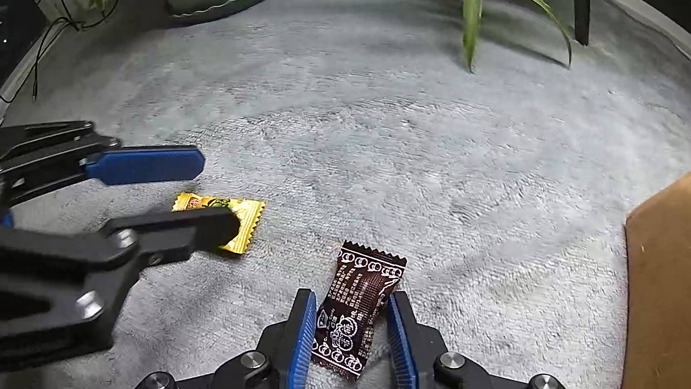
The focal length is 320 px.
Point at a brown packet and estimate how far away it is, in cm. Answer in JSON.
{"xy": [367, 276], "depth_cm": 12.3}
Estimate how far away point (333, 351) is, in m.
0.119
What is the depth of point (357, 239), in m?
0.140
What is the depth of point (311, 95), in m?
0.175
